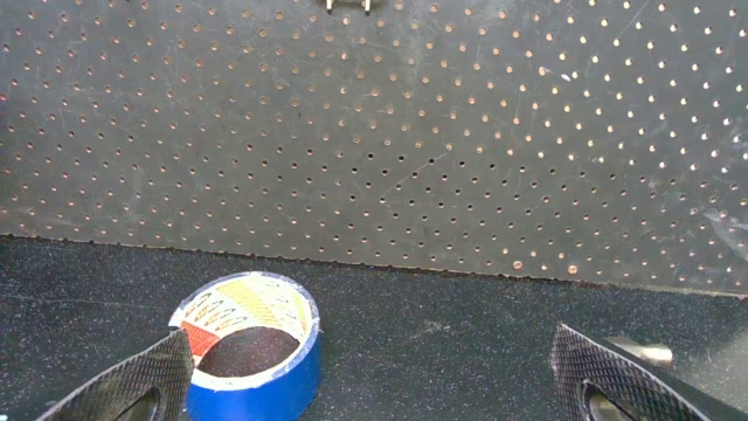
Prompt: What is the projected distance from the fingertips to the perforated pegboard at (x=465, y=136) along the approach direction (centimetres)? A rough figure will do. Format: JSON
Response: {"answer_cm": 23}

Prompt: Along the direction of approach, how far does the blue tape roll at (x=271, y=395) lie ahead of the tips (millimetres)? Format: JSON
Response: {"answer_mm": 61}

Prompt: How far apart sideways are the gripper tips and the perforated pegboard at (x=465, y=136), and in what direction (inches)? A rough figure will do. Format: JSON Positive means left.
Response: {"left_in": -3}

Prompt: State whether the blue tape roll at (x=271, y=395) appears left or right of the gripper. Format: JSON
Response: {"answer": "left"}

